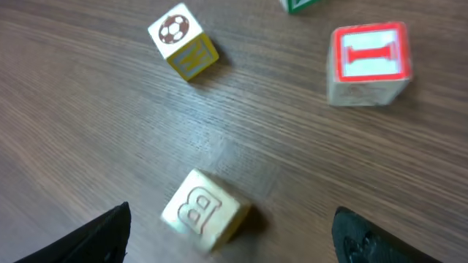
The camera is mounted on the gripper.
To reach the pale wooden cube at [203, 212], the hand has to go left.
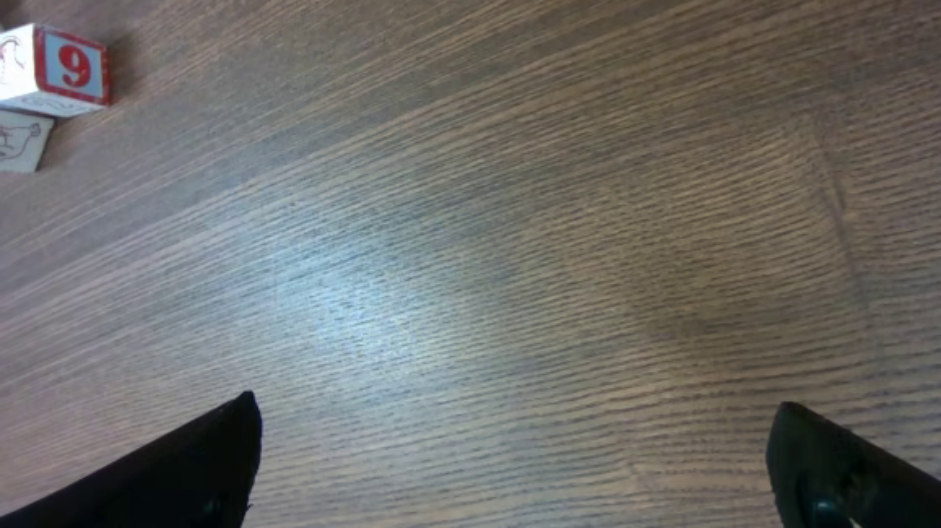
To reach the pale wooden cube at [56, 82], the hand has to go left.
